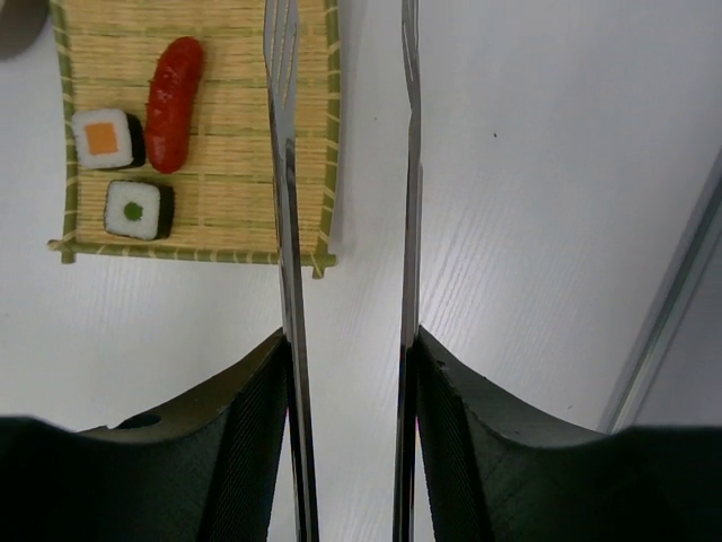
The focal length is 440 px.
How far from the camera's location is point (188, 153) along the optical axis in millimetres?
336

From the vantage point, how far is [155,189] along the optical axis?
318 millimetres

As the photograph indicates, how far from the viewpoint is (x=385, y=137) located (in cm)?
32.4

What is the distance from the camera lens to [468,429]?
7.7cm

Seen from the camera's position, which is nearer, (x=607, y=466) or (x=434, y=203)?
(x=607, y=466)

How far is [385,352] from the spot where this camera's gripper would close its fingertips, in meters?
0.210

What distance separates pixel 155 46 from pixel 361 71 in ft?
0.505

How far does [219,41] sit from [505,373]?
1.084ft

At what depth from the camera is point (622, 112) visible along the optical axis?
307mm

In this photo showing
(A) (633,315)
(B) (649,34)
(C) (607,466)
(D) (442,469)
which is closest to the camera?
(C) (607,466)

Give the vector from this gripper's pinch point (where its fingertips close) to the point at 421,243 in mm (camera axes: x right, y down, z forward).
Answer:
(50, -44, 187)

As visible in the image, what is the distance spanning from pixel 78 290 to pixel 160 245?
9.2cm

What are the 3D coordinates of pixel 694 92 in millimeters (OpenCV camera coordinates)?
(230, -126, 301)

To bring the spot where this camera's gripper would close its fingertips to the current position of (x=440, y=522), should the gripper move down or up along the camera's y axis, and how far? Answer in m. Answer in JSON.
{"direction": "down", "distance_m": 0.038}

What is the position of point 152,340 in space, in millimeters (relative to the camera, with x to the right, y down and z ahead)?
(-175, 55, 371)

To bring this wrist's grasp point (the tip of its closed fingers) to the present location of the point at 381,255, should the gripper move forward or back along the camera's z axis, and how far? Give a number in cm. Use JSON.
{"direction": "forward", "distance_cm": 19.1}

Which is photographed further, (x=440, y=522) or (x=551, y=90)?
(x=551, y=90)

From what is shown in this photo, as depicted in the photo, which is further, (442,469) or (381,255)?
(381,255)

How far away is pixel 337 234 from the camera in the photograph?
341 millimetres

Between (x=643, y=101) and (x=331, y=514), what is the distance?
0.407m

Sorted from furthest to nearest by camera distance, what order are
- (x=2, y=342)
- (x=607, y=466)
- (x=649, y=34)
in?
1. (x=2, y=342)
2. (x=649, y=34)
3. (x=607, y=466)

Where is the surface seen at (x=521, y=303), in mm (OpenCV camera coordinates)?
(123, 22, 337)

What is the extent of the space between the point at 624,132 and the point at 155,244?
1.175ft

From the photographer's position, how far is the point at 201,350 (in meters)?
0.368

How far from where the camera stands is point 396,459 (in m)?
0.364

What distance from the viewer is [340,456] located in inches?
14.73

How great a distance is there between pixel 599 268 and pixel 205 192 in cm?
30.3
